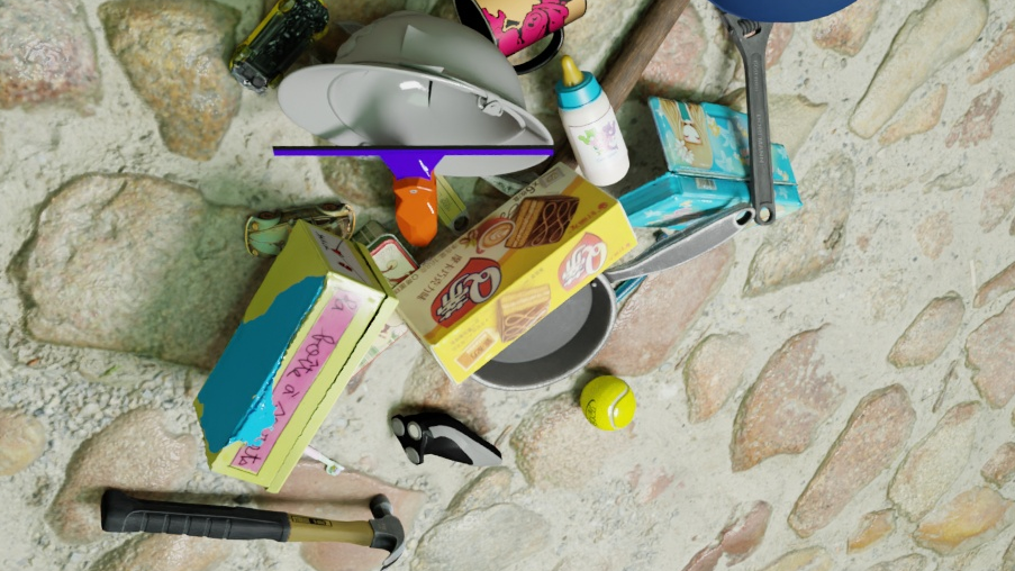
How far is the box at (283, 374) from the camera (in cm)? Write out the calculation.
Edge pixels: (355, 243), (223, 474)
True span ≈ 24.6 cm
Apparent span = sqrt((355 - 223)^2 + (474 - 243)^2) = 266 px
Focal length ≈ 1030 px
Distance from the camera = focal length * true span / apparent span = 1030 * 24.6 / 266 = 95.3 cm
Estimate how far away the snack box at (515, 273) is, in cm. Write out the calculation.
Edge pixels: (418, 339), (610, 195)
True span ≈ 23.8 cm
Apparent span = sqrt((610 - 418)^2 + (339 - 195)^2) = 240 px
Distance from the camera = focal length * true span / apparent span = 1030 * 23.8 / 240 = 102.1 cm
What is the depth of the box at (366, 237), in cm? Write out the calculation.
Edge pixels: (257, 214), (384, 352)
True span ≈ 19.2 cm
Apparent span = sqrt((384 - 257)^2 + (352 - 214)^2) = 188 px
Distance from the camera = focal length * true span / apparent span = 1030 * 19.2 / 188 = 105.2 cm
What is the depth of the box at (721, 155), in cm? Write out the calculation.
Edge pixels: (619, 198), (799, 198)
True span ≈ 20.1 cm
Apparent span = 799 - 619 = 180 px
Distance from the camera = focal length * true span / apparent span = 1030 * 20.1 / 180 = 115.0 cm
